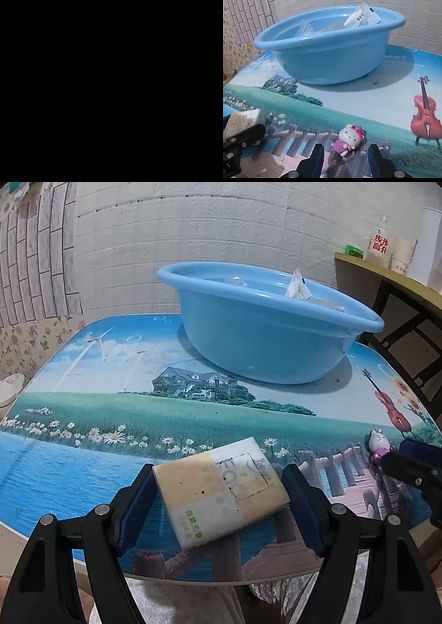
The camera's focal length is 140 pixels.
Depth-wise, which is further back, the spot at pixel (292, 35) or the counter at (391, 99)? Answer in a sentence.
The spot at pixel (292, 35) is more distant.
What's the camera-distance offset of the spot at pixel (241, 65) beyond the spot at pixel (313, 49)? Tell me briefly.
Estimated 123.9 cm.
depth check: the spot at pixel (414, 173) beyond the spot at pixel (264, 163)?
No.
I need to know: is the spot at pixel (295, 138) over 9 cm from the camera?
Yes.
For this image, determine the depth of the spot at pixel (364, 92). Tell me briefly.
20.2 cm or so.
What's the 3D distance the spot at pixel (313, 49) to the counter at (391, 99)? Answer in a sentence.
The distance is about 12.2 cm.
